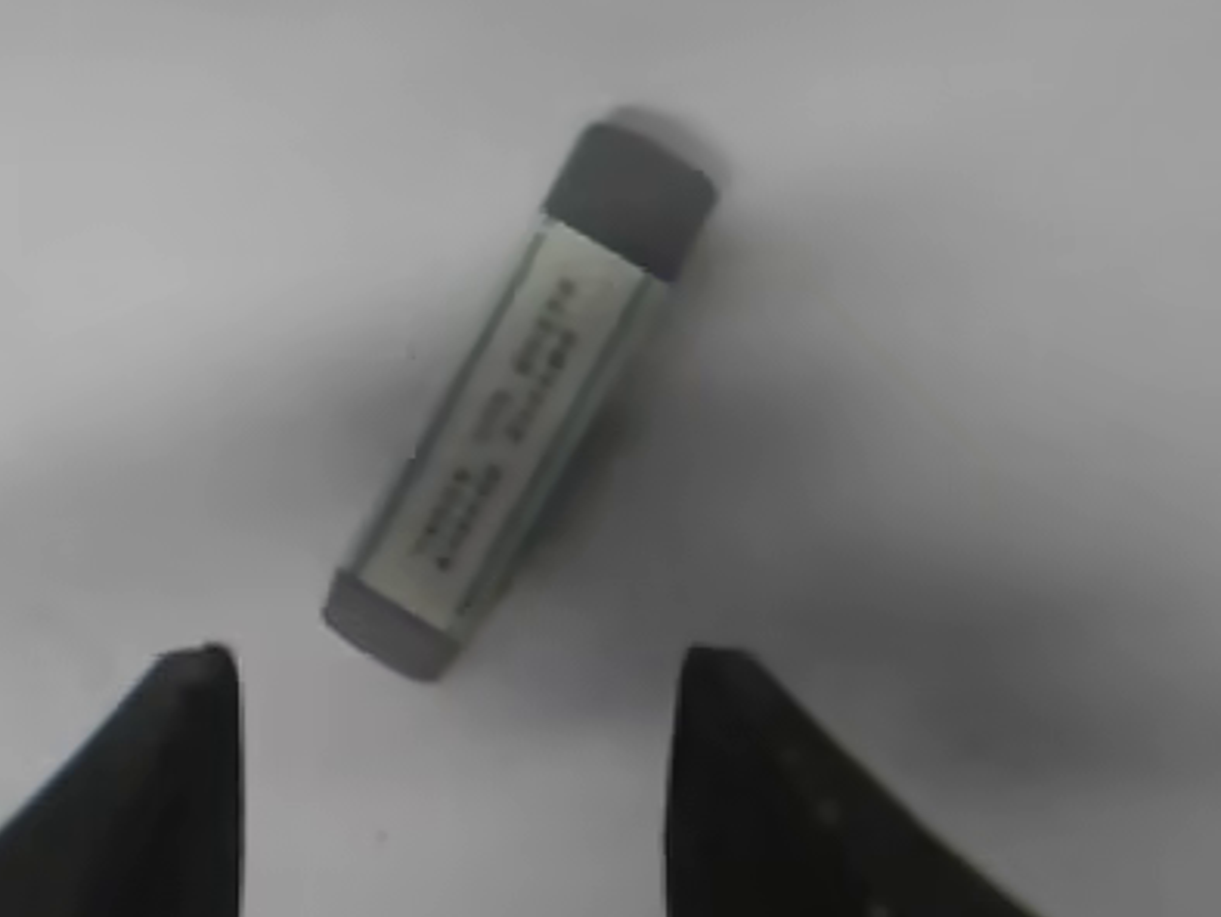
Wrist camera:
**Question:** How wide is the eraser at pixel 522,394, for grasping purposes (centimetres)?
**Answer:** About 1.5 centimetres across.

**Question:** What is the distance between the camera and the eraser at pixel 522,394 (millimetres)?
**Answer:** Somewhere near 152 millimetres.

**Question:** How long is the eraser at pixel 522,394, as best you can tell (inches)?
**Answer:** I make the eraser at pixel 522,394 about 2.5 inches.

